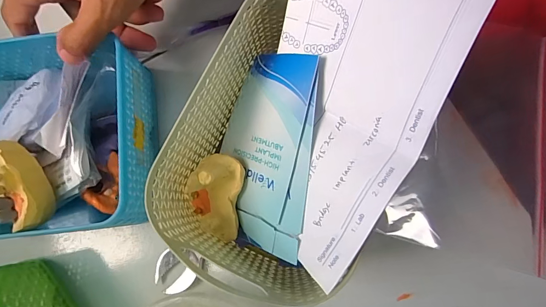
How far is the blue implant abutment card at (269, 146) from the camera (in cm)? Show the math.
Edges: (277, 53), (256, 246)
Physical span: about 12.4 cm
Span in pixels = sqrt((277 - 256)^2 + (246 - 53)^2) = 194 px
Focal length: about 330 px
Distance from the camera = focal length * physical span / span in pixels = 330 * 12.4 / 194 = 21.1 cm
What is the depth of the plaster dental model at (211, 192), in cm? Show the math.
Edges: (221, 153), (211, 234)
Physical span: about 5.1 cm
Span in pixels = sqrt((221 - 211)^2 + (234 - 153)^2) = 82 px
Distance from the camera = focal length * physical span / span in pixels = 330 * 5.1 / 82 = 20.5 cm
